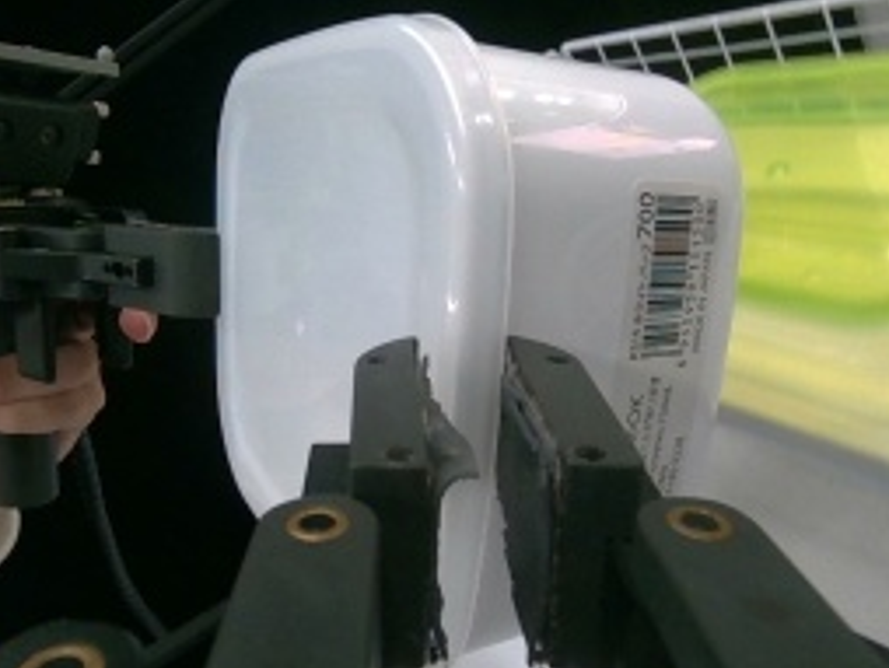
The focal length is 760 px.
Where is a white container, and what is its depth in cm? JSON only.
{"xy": [474, 187], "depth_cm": 10.4}
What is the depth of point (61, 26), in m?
1.00
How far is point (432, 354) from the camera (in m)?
0.11
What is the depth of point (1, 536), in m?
0.34
